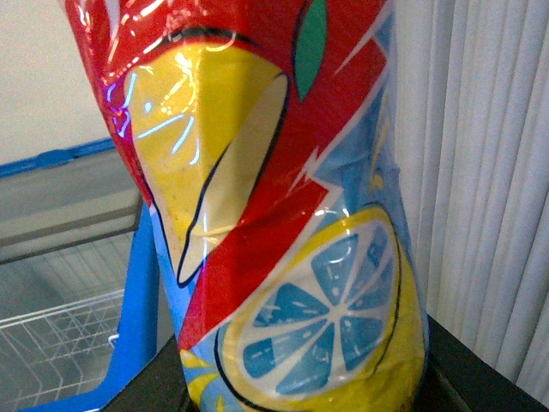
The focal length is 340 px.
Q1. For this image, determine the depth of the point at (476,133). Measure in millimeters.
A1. 420

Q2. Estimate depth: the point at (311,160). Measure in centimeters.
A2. 6.1

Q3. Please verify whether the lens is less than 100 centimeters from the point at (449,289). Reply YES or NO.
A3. YES.

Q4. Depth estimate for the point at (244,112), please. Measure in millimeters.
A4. 57

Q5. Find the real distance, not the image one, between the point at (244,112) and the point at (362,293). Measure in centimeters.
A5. 3.8

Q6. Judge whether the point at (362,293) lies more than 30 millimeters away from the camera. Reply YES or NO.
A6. YES.

